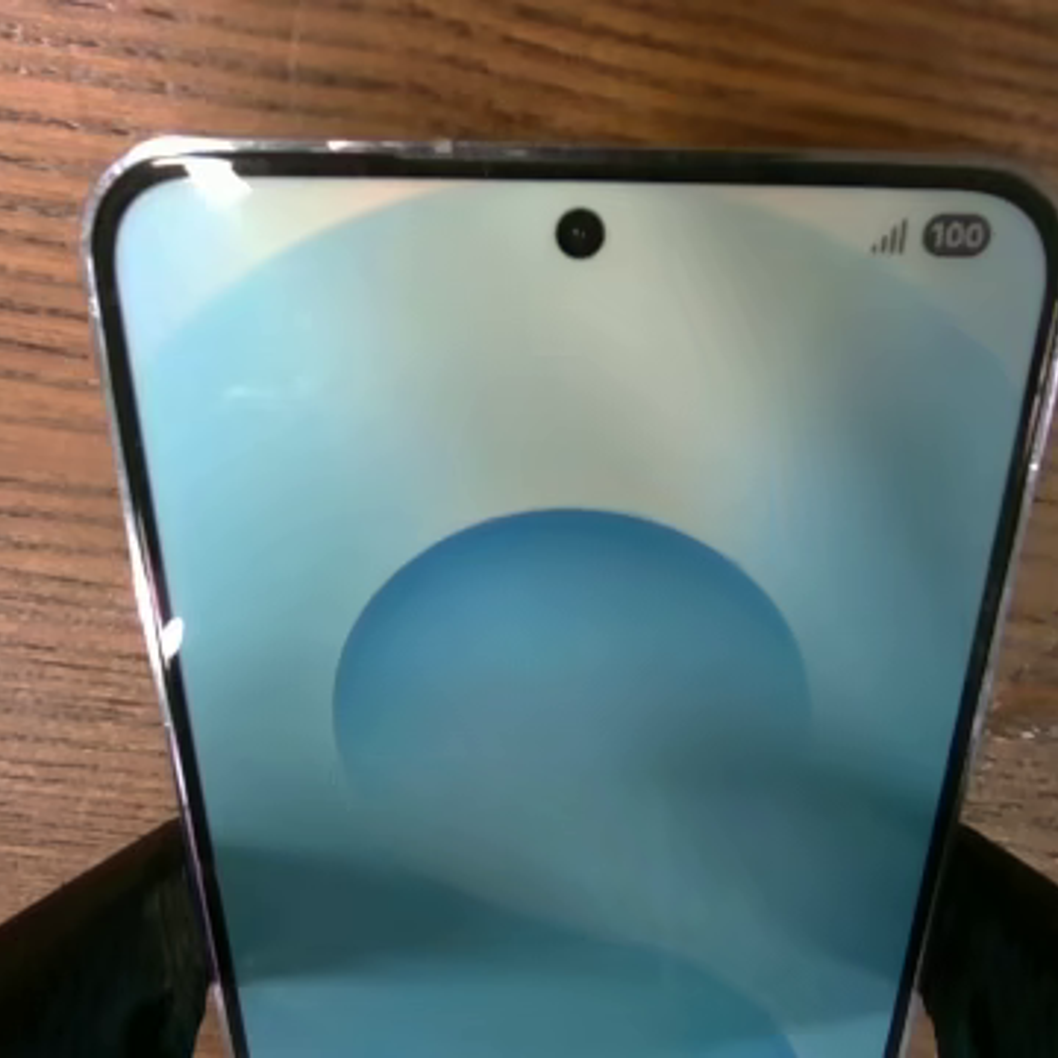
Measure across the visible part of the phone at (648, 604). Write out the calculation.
Actual size ≈ 6.9 cm
Endpoints: (138, 596), (999, 611)
Size in the image = sqrt((999 - 138)^2 + (611 - 596)^2) = 861 px
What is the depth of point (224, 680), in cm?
7.7
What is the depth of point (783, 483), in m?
0.07
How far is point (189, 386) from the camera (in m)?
0.07
